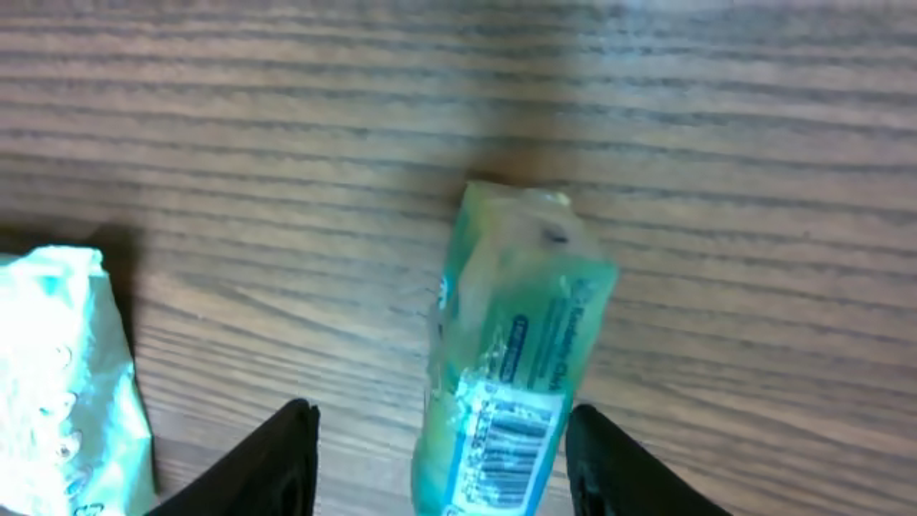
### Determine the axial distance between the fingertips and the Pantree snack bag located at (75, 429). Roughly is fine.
4 centimetres

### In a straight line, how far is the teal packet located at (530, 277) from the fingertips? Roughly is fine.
4 centimetres

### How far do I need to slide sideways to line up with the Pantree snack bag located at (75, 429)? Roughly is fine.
left: 12 centimetres

